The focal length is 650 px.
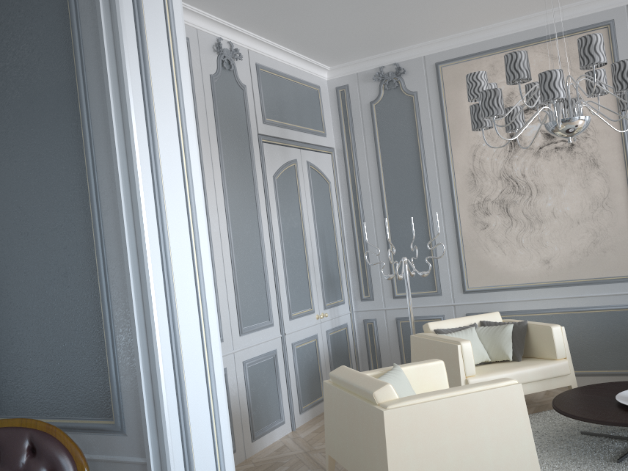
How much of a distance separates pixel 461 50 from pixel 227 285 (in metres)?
2.66

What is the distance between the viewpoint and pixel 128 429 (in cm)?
194

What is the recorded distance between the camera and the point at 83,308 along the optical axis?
2.01 metres

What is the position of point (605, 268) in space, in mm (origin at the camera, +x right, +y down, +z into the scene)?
(2082, 233, 4669)

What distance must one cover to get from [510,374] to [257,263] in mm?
1755

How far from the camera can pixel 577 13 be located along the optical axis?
4.69 m

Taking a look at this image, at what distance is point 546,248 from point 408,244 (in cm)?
108

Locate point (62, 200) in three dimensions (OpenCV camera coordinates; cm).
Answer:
(-79, -11, 204)

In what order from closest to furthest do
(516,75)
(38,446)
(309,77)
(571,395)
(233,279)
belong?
(38,446)
(516,75)
(571,395)
(233,279)
(309,77)

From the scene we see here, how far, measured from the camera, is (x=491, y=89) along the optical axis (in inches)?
130

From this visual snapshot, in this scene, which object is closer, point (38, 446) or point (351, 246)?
point (38, 446)

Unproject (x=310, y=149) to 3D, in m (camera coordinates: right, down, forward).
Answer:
(-0.03, -0.69, 5.21)

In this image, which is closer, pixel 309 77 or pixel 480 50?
pixel 480 50

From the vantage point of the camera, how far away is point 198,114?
3.93m

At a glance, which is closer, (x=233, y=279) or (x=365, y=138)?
(x=233, y=279)

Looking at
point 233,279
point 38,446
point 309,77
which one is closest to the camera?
point 38,446

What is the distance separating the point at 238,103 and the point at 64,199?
245 cm

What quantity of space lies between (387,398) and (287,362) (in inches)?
71.5

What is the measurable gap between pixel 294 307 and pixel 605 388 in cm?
208

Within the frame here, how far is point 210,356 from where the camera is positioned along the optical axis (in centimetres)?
210

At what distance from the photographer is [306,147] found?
513cm

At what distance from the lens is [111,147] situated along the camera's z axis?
1.92 metres

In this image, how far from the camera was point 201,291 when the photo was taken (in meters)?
2.10
